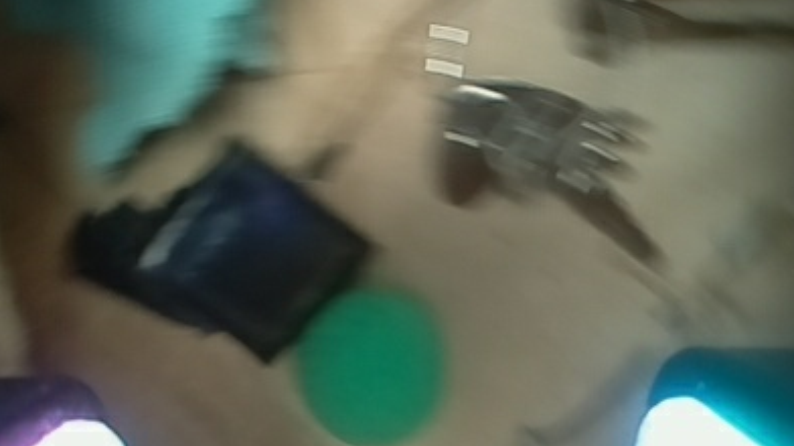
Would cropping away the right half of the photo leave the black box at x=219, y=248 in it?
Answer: yes
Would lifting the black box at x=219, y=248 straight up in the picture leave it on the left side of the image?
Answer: yes
